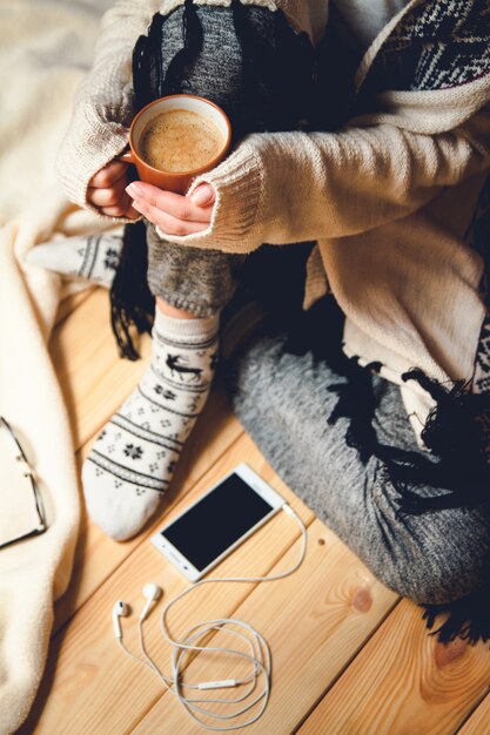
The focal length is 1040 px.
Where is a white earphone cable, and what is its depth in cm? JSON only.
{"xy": [215, 626], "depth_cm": 106.0}
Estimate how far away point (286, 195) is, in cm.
88.5
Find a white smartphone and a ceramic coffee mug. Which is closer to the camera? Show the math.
White smartphone: pixel (217, 523), depth ≈ 109.6 cm
Ceramic coffee mug: pixel (163, 107), depth ≈ 86.1 cm
Depths: 86.1 < 109.6
Answer: ceramic coffee mug
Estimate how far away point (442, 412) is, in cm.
100.5
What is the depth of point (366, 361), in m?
1.064
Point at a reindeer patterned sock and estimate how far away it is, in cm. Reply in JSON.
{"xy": [150, 427], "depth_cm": 110.9}
